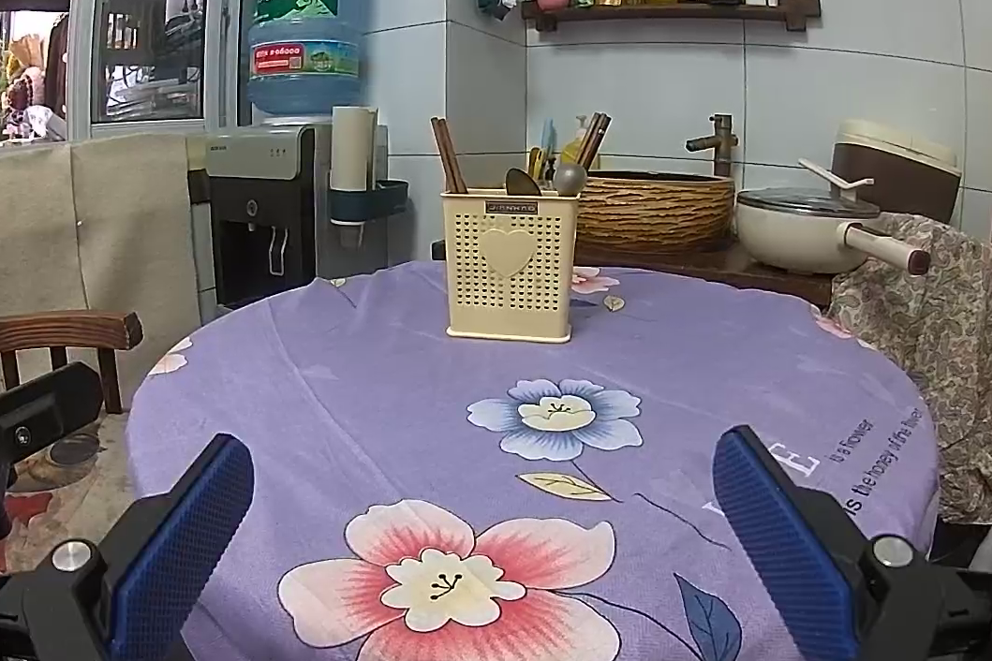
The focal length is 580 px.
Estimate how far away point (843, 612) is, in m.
0.062
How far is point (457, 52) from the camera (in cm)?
121.7
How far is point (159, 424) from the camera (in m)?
0.391
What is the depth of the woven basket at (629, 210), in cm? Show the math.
Actual size ≈ 14.4 cm
Opposite edges: (653, 251), (658, 173)
Size in pixels = √((658 − 653)² + (251 − 173)²) = 78 px
Depth = focal length × actual size ÷ size in pixels = 580 × 14.4 ÷ 78 = 107.1 cm
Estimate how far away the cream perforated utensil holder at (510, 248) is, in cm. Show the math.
Actual size ≈ 13.0 cm
Opposite edges: (446, 261), (572, 269)
Size in pixels = √((572 − 446)² + (269 − 261)²) = 126 px
Depth = focal length × actual size ÷ size in pixels = 580 × 13.0 ÷ 126 = 59.8 cm
